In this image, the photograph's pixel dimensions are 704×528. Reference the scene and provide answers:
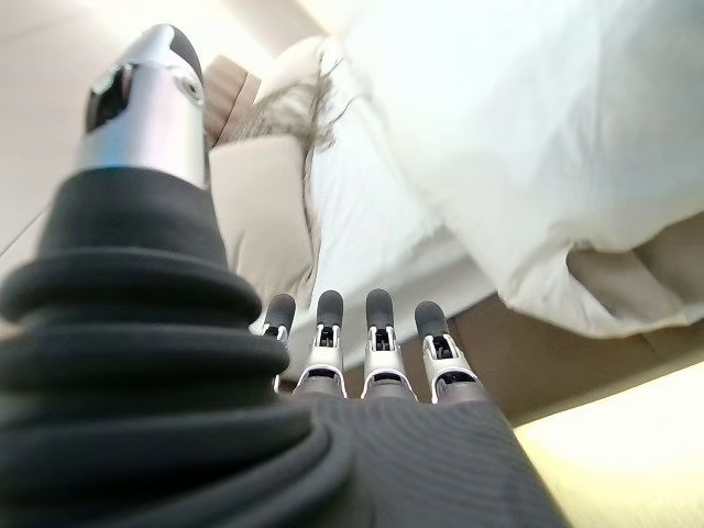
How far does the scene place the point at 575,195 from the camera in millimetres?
286

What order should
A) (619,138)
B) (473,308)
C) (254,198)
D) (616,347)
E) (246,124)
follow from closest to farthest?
(619,138) → (616,347) → (473,308) → (254,198) → (246,124)

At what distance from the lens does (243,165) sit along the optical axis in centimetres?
88.1

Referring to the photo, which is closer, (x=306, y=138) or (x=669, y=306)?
(x=669, y=306)

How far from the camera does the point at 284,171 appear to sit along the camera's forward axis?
826 millimetres

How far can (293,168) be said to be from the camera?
84.1cm

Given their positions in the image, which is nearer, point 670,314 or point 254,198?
point 670,314

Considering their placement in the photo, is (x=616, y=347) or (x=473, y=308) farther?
(x=473, y=308)

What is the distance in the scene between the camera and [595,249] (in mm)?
304

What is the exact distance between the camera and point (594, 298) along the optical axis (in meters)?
0.307

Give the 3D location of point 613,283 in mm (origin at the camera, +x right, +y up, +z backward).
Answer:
(276, -14, -308)

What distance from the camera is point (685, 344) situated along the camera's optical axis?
347mm

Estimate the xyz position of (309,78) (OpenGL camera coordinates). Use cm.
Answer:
(-4.3, 65.1, -112.2)

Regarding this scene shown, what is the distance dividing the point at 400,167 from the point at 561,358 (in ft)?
1.240

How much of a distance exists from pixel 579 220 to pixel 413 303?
1.008 feet

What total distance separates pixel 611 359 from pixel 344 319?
384 millimetres

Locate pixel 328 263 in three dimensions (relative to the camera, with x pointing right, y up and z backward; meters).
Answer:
(0.012, 0.009, -0.626)

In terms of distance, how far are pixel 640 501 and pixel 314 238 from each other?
0.645 meters

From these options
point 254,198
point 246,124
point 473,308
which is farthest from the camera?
point 246,124

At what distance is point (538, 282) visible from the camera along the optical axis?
1.076 feet

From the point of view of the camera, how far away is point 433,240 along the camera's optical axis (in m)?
0.484

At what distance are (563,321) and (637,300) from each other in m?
0.066

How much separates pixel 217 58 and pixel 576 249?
1.728 m
